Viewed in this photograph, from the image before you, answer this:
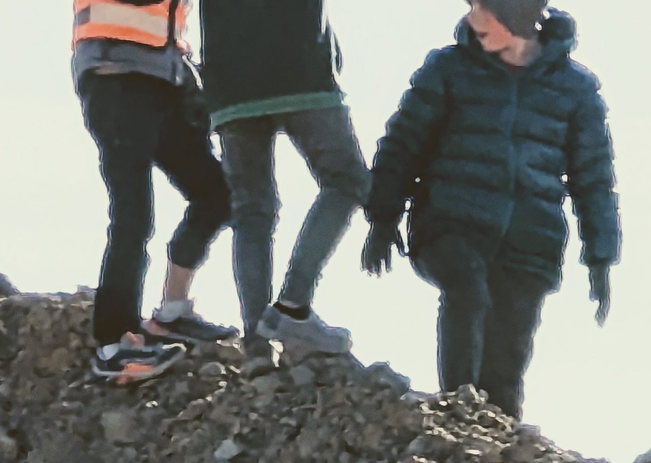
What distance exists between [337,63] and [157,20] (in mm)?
851

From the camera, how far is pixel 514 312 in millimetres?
15421

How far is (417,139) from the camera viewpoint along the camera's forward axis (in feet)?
49.8

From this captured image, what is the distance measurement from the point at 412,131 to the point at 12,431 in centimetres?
214

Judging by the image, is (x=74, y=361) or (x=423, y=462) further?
(x=74, y=361)

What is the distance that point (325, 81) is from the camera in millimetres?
14873

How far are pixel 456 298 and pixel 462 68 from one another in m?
0.93

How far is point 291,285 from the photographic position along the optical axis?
589 inches

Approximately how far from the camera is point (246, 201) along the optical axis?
595 inches

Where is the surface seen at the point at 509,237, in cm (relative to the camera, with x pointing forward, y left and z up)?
(1520, -73, -2)

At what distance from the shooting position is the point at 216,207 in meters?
16.1

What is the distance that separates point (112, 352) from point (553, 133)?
205 centimetres

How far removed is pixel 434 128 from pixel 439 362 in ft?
3.07

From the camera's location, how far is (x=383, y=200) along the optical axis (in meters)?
15.1

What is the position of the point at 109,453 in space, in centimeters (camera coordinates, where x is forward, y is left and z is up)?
(1519, 86, -88)

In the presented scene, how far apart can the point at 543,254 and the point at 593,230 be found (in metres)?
0.29

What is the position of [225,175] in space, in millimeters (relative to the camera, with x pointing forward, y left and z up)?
(15209, 397, 221)

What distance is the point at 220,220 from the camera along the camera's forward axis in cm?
1610

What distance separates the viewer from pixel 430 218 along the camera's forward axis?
49.7 ft
